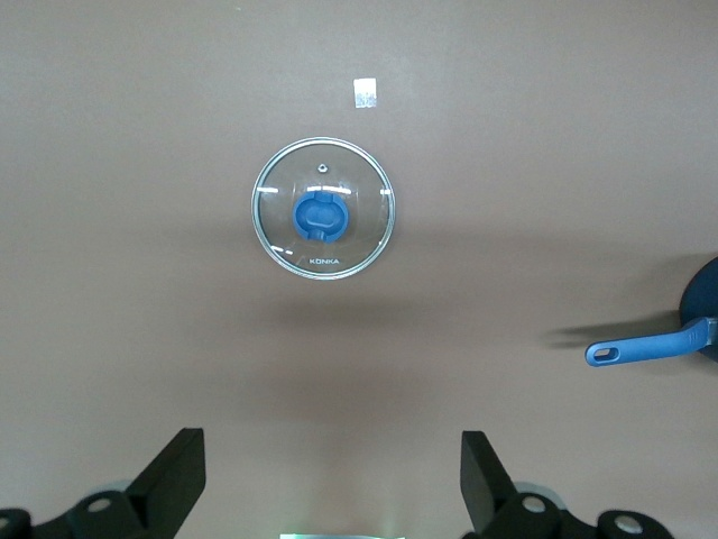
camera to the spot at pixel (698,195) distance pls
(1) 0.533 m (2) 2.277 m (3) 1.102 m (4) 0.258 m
(1) 0.533 m
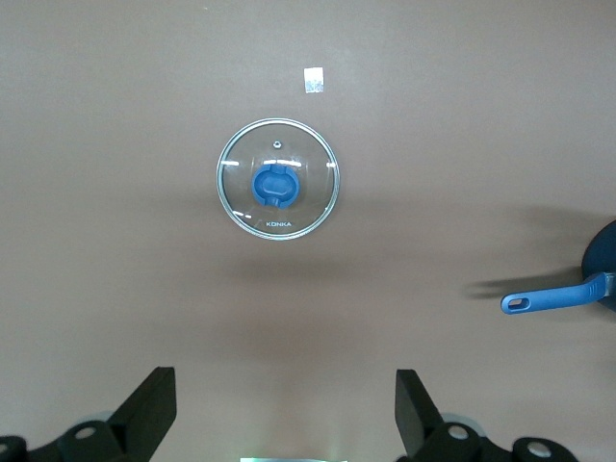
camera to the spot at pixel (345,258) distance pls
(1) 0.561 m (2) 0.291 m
(1) 0.561 m
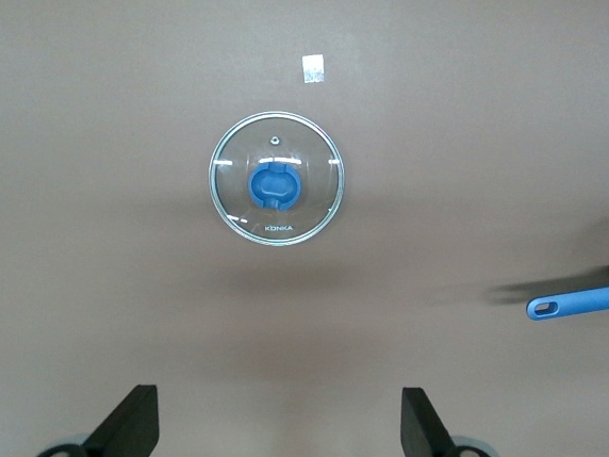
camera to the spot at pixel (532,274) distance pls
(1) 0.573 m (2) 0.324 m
(1) 0.573 m
